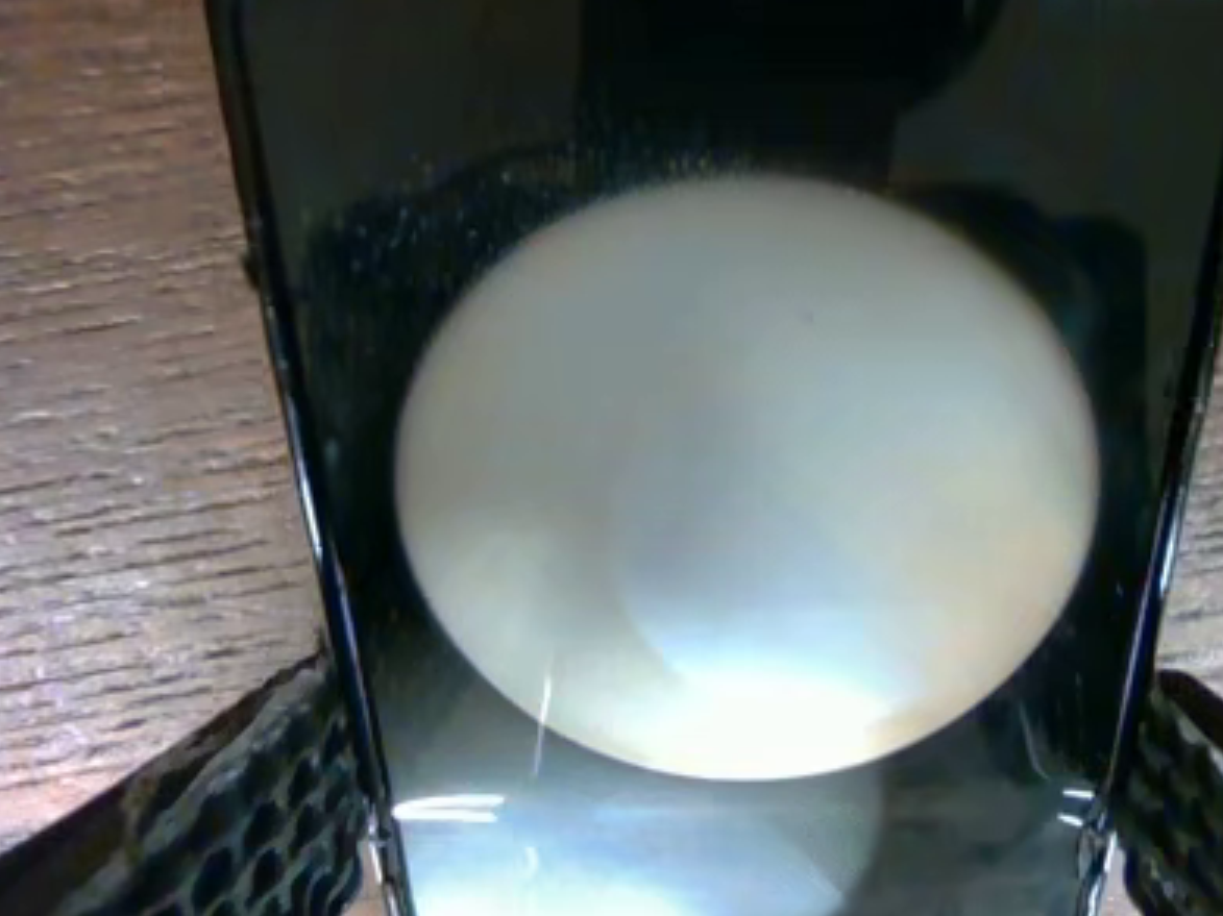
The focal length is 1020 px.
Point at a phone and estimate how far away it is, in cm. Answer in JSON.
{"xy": [530, 35], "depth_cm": 6.9}
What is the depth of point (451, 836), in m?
0.09
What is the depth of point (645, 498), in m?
0.08
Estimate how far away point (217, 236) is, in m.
0.08
